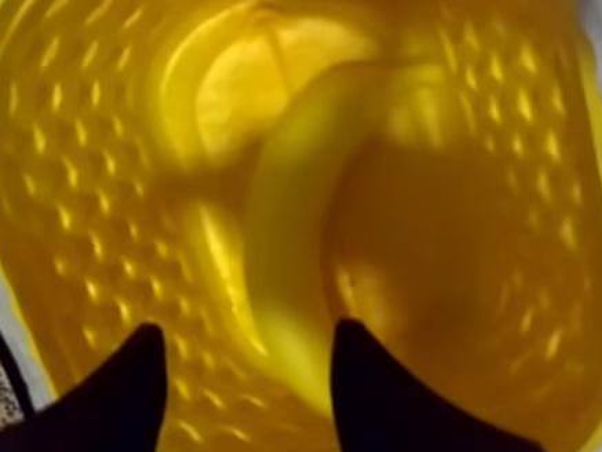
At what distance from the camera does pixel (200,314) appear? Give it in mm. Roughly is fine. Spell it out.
two hundred thirty-nine millimetres
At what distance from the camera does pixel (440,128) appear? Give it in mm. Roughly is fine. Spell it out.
two hundred sixteen millimetres
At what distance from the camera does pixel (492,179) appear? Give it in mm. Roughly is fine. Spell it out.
two hundred five millimetres
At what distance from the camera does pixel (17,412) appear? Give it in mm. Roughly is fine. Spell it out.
two hundred seventy-eight millimetres
